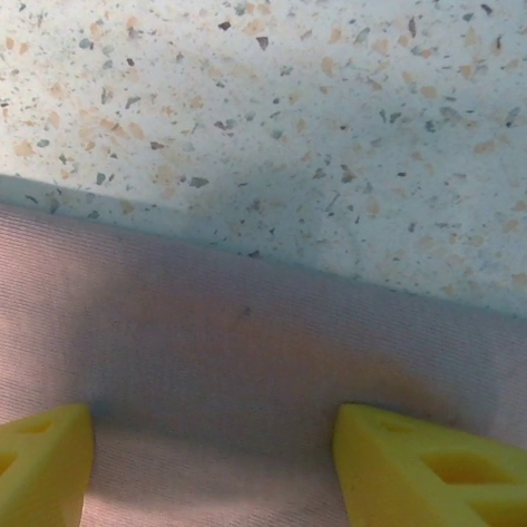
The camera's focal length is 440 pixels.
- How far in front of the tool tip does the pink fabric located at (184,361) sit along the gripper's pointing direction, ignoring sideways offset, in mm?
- 7mm from the fingertips.
